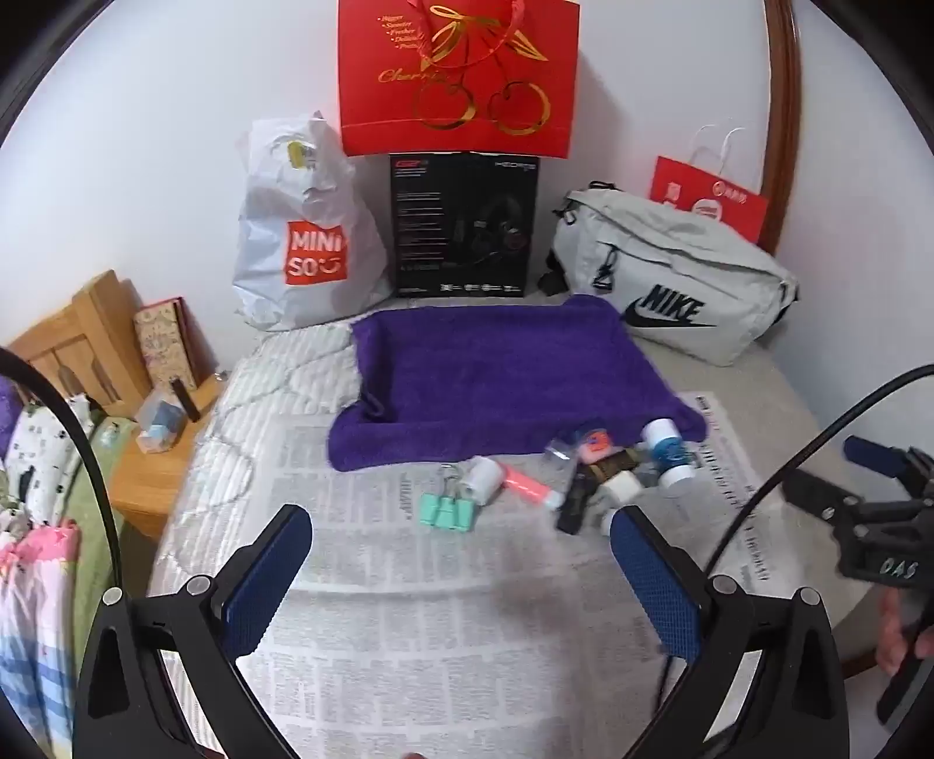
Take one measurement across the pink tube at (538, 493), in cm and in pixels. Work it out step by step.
True size ≈ 5.5 cm
Edge pixels: (505, 476), (560, 505)
Apparent size = √((560 − 505)² + (505 − 476)²) = 62 px
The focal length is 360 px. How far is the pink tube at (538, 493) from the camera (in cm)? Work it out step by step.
Depth = focal length × true size / apparent size = 360 × 5.5 / 62 = 31.9 cm
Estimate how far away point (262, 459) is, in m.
0.321
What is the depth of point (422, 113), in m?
0.345
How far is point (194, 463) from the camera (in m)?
0.315
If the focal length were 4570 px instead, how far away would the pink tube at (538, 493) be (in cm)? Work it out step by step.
Depth = focal length × true size / apparent size = 4570 × 5.5 / 62 = 405.4 cm
